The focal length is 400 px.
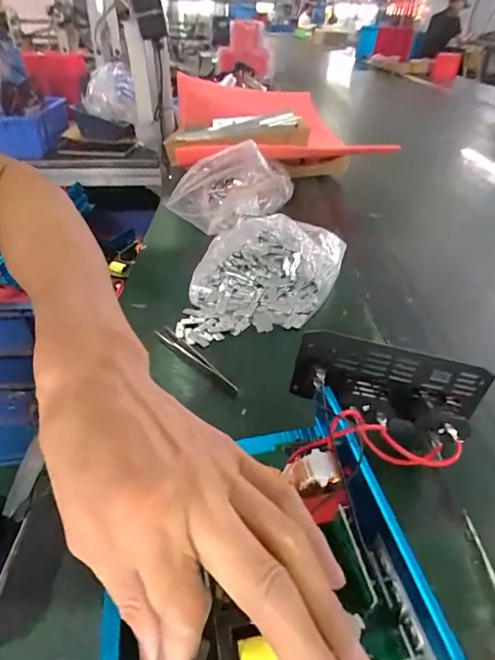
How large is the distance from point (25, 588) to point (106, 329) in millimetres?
156

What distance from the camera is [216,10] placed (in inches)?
88.24

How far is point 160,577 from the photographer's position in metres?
0.145

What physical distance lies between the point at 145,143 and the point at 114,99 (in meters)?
0.134

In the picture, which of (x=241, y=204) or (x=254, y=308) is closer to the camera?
(x=254, y=308)

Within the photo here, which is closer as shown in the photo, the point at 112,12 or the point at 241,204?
the point at 241,204

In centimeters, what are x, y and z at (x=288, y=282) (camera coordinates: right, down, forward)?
(4.8, -5.6, 47.1)

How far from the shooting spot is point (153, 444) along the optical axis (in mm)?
161

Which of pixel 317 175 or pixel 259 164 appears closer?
pixel 259 164

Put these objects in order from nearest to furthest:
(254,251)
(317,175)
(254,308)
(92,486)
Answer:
(92,486) < (254,308) < (254,251) < (317,175)

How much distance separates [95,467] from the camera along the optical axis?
0.500 feet

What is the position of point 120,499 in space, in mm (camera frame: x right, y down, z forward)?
(-45, 61, 143)

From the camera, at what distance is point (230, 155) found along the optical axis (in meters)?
0.536

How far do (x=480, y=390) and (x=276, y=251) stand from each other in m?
0.275

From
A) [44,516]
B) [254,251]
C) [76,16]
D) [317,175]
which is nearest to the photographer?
[44,516]

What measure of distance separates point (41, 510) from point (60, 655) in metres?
0.085

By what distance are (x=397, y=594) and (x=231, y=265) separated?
366 mm

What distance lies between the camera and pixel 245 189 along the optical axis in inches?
23.99

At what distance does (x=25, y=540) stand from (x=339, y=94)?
2.019m

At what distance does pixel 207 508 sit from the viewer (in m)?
0.150

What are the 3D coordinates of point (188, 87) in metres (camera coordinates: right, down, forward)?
(-0.131, -0.543, 0.895)

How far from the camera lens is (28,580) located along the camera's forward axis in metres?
0.231

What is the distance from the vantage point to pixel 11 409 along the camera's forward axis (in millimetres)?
891
